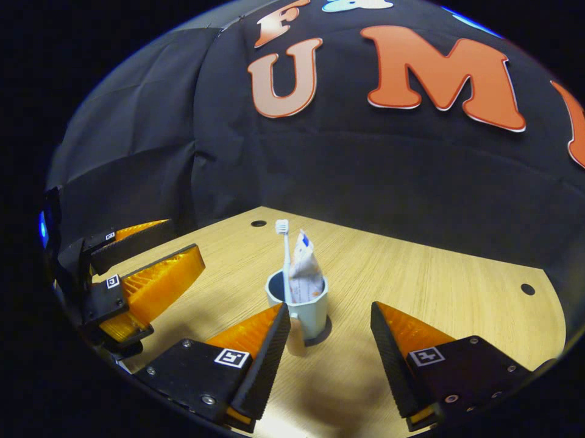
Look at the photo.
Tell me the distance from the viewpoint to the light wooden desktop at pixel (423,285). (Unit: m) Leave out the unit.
0.317
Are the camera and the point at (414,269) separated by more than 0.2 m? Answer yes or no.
Yes.
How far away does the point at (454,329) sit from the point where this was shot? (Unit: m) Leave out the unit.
0.192
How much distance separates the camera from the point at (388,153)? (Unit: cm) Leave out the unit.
40.0
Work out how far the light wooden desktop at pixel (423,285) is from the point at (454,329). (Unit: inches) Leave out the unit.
5.3
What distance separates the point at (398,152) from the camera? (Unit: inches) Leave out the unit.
15.1
